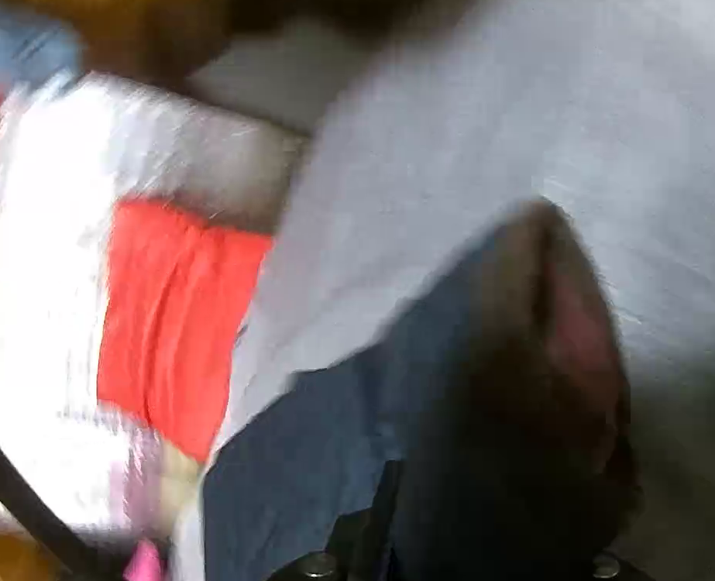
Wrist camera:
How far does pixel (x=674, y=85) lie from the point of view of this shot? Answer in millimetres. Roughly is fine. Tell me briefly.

121 mm from the camera.

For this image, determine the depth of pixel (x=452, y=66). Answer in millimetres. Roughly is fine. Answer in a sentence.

It's about 271 mm away.

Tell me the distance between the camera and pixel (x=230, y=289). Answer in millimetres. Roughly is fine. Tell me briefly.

699 mm from the camera.

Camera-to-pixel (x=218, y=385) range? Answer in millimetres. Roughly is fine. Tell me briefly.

703 mm.

